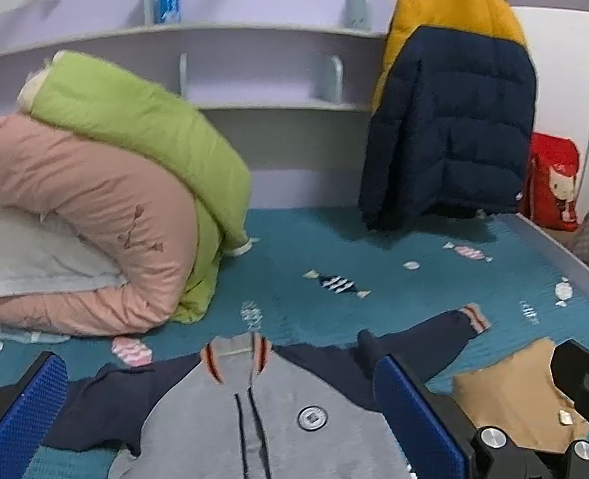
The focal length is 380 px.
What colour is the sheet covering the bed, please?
The sheet covering the bed is teal.
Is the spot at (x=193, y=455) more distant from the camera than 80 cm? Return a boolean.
false
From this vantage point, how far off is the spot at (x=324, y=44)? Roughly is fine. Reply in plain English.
Around 107 cm.
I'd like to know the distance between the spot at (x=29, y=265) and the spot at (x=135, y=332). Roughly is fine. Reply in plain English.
Approximately 27 cm.
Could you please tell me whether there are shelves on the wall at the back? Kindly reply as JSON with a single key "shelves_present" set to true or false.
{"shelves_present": true}
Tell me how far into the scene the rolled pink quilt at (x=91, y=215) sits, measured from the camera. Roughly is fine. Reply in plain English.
It's roughly 63 cm from the lens.
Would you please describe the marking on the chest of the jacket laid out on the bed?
A round, dark badge-like emblem
